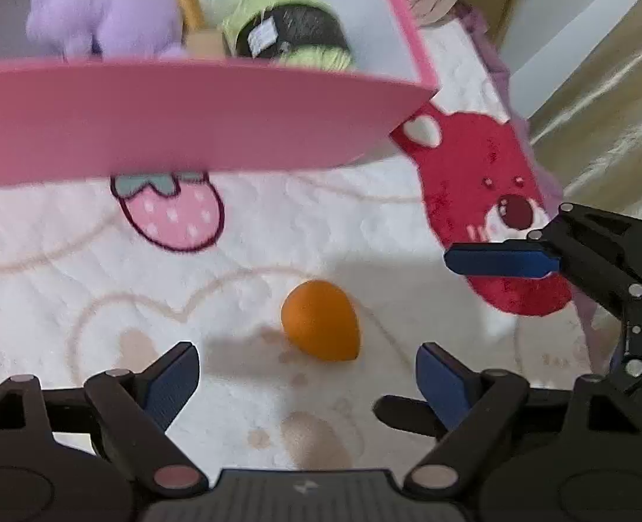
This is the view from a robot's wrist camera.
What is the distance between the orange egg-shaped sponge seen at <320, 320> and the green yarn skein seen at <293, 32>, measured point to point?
about 0.176 m
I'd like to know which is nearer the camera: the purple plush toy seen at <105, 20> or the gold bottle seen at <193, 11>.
the purple plush toy
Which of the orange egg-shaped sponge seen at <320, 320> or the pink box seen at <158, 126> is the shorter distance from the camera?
the pink box
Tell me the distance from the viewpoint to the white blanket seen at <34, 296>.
about 0.198 m
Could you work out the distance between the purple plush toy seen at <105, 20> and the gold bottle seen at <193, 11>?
about 0.077 m
